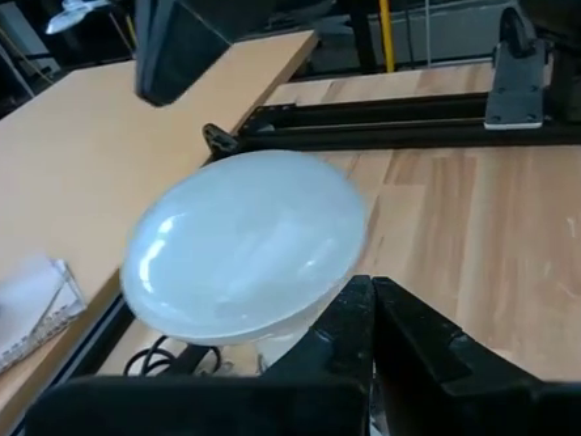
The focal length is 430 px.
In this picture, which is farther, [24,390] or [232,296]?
[24,390]

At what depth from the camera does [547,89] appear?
1.279 ft

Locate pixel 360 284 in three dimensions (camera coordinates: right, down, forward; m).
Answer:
(0.017, 0.016, 0.099)

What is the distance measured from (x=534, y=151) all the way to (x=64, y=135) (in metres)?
0.790

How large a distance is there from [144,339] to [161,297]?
0.241 meters

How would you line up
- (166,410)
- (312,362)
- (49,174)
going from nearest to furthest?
(166,410), (312,362), (49,174)

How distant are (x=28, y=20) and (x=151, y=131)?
381.3cm

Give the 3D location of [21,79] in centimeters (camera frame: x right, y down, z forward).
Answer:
(-223.4, -115.5, 370.0)

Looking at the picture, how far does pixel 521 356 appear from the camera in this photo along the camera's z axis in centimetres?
25.1

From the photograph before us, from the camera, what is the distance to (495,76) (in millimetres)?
450

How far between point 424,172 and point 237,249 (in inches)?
11.96

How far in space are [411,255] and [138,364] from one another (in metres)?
0.236

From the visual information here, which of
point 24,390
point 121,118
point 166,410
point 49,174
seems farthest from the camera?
point 121,118

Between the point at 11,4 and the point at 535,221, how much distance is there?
442.4 centimetres

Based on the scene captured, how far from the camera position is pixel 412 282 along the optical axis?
1.047ft

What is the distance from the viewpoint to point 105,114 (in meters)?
0.843

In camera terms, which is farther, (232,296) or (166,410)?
(232,296)

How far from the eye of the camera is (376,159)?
17.68 inches

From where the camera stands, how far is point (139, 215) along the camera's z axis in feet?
1.723

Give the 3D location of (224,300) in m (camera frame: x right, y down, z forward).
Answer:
(-0.022, 0.027, 0.142)

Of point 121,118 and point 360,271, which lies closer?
point 360,271

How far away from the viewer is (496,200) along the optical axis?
0.352 m

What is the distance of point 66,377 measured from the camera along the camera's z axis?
0.334m
